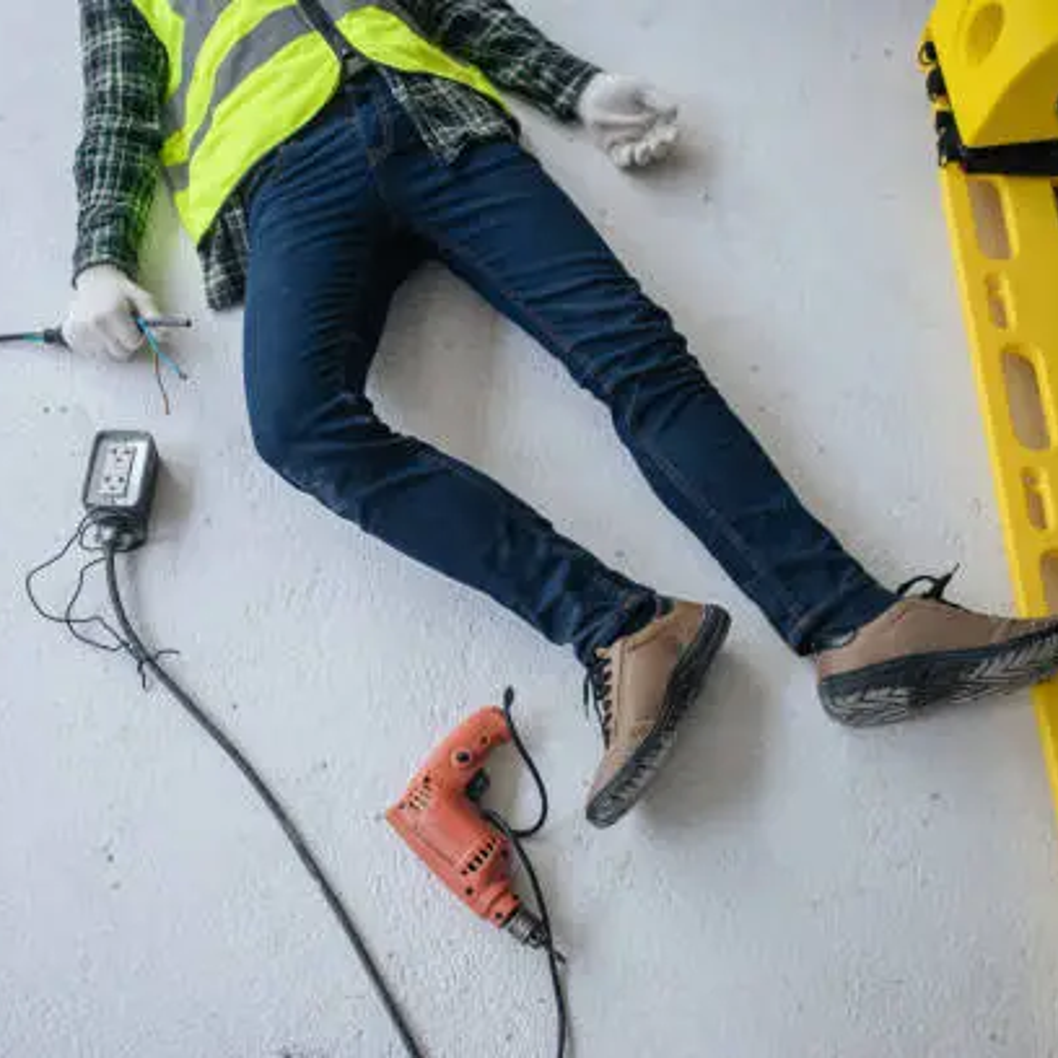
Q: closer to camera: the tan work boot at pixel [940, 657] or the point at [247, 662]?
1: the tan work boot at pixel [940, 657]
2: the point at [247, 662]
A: 1
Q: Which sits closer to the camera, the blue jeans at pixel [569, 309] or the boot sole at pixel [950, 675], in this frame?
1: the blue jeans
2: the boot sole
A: 2
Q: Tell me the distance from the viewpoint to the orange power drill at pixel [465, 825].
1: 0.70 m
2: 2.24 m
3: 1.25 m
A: 3
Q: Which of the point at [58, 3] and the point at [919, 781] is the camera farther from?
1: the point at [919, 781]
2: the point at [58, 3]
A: 2
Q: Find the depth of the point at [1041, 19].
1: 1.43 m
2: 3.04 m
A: 1
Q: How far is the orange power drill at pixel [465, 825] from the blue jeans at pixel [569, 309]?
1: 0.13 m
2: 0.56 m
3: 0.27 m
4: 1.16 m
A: 2
